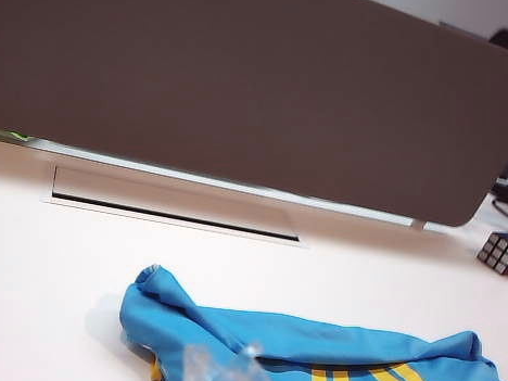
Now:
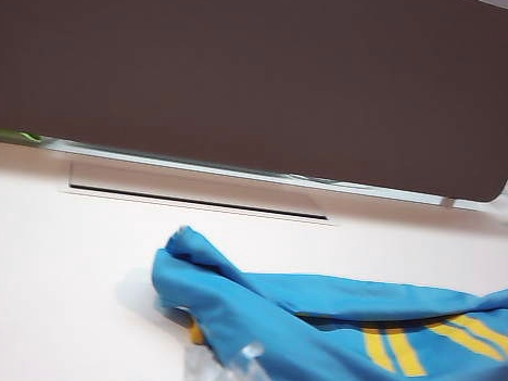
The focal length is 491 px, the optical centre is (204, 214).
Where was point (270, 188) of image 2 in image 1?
[250, 202]
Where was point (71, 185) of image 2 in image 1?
[53, 193]
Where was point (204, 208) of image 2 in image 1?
[182, 225]
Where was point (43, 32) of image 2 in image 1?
[37, 38]
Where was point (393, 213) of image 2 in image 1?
[364, 234]
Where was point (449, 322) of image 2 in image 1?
[392, 370]
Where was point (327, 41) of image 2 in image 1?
[316, 68]
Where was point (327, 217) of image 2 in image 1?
[299, 238]
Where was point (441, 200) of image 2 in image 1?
[412, 222]
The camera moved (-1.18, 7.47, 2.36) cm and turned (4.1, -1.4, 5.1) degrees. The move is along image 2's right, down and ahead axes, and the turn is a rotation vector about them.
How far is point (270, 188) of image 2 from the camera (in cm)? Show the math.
Match in image 1: (250, 202)
Lens distortion: small
With the camera's turn undone = (250, 202) rotated by (-4.1, 1.4, -5.1) degrees = (262, 233)
Disparity in y = 233 - 188 = 45 px
Pixels from centre = 233 - 214 = 19 px
Depth = (focal length · move down - pixels from centre · move ahead) / disparity = (491 · 7.47 - 19 · 2.36) / 45 = (3667.77 - 44.84) / 45 = 3622.93 / 45 = 80.5 cm
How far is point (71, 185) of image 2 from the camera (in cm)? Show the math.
Match in image 1: (53, 193)
Lens distortion: small
With the camera's turn undone = (53, 193) rotated by (-4.1, 1.4, -5.1) degrees = (66, 241)
Disparity in y = 241 - 185 = 56 px
Pixels from centre = 241 - 214 = 27 px
Depth = (focal length · move down - pixels from centre · move ahead) / disparity = (491 · 7.47 - 27 · 2.36) / 56 = (3667.77 - 63.72) / 56 = 3604.05 / 56 = 64.4 cm
